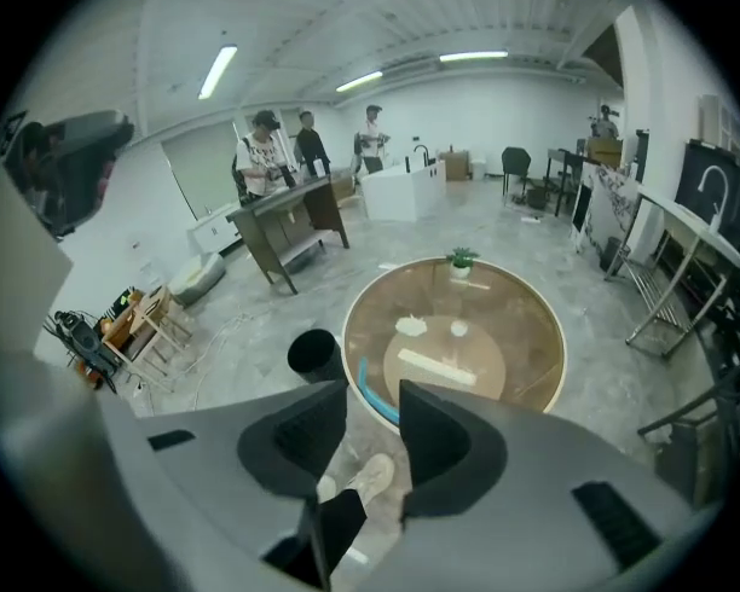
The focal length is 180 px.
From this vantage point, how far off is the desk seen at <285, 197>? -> Roughly 1103 millimeters.
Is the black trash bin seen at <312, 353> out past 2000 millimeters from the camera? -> Nope
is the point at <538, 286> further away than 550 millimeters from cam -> Yep
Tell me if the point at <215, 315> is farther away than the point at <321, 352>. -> Yep
